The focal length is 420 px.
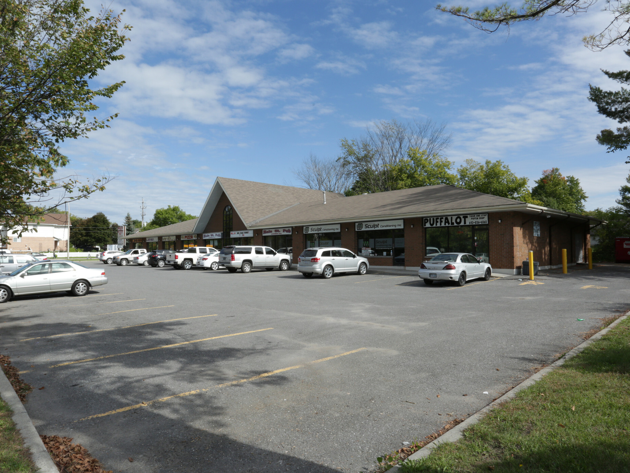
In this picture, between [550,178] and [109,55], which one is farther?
[550,178]

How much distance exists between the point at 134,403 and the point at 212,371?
1.33m

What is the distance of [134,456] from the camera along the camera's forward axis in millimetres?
3794

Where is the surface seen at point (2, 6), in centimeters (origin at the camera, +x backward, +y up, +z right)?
(-690, 377, -512)

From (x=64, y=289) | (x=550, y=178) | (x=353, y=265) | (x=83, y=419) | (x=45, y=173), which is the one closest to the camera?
(x=83, y=419)

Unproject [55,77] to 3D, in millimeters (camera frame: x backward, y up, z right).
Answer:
(-7305, 2752, -4507)

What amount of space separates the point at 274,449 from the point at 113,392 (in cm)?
275

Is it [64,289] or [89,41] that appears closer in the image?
[89,41]

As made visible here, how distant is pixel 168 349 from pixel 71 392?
2115 mm

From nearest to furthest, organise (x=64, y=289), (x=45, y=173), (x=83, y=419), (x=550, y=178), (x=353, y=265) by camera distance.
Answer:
(x=83, y=419) → (x=45, y=173) → (x=64, y=289) → (x=353, y=265) → (x=550, y=178)

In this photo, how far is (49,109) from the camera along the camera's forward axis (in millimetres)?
7709

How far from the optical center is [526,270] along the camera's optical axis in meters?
20.5

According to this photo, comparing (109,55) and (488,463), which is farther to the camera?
(109,55)

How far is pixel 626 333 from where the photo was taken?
24.7 feet

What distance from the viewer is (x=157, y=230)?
53847 millimetres

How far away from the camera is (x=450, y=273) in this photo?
17376 mm

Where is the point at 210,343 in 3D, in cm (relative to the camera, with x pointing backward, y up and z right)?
(-799, -204, -199)

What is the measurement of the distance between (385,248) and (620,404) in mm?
22730

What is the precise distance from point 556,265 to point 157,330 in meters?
25.3

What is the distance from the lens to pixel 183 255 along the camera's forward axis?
112ft

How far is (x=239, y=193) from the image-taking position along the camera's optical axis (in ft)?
133

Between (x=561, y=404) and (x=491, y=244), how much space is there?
18752 millimetres

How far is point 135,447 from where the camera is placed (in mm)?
3965
